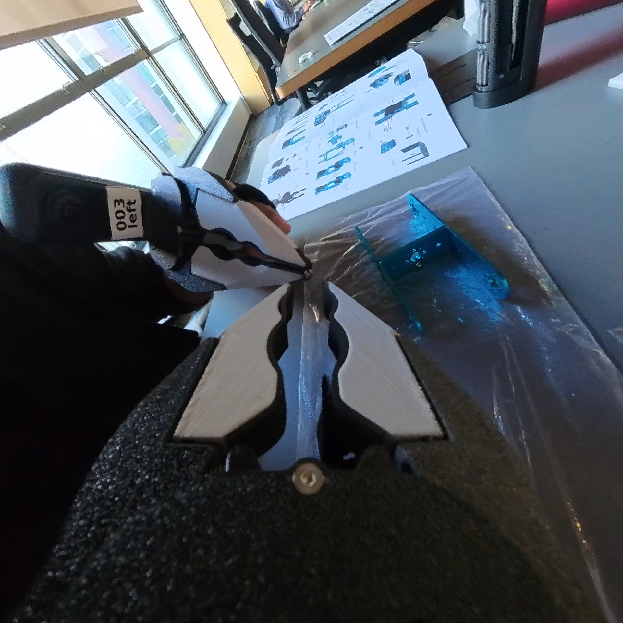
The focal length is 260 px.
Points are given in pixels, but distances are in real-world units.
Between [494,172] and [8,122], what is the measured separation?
244.4 centimetres

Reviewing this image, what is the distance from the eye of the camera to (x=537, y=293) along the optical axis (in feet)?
0.529

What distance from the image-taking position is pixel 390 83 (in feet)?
1.358

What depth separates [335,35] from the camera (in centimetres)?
89.6

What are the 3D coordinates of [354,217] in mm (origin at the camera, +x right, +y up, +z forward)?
(48, 104, 290)

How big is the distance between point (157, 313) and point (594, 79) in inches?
21.02

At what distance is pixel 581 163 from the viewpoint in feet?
0.649

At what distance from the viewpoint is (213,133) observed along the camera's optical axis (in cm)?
322.5

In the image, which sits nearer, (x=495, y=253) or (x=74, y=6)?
(x=495, y=253)

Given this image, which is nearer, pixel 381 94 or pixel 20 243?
pixel 20 243

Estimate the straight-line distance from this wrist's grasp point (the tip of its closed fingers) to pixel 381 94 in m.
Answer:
0.432

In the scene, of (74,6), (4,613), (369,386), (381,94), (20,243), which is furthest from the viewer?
(74,6)

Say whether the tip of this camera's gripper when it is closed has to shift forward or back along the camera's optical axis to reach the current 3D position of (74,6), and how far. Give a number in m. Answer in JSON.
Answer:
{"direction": "forward", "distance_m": 1.641}

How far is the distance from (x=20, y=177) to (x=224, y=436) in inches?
7.35

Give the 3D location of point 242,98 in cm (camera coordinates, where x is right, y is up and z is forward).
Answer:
(-106.7, 327.7, 402.7)

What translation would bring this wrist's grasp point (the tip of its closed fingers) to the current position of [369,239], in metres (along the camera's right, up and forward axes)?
(0.058, 0.056, 0.107)

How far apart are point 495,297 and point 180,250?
229mm

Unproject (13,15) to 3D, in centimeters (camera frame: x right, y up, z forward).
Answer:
(-164.1, 163.1, 144.0)

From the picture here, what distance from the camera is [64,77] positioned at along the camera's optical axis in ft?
6.133

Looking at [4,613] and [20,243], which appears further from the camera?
[20,243]

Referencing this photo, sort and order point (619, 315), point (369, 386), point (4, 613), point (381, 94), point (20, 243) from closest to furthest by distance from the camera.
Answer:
point (369, 386) < point (619, 315) < point (4, 613) < point (20, 243) < point (381, 94)

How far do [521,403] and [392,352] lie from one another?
0.102 m

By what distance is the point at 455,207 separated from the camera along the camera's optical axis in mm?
231

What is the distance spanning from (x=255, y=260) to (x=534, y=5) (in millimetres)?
327

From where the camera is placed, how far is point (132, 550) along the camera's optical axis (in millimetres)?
43

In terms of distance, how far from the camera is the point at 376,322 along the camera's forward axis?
0.335ft

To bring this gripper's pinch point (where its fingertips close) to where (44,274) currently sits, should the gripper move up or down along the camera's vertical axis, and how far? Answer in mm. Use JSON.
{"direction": "up", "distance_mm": 21}
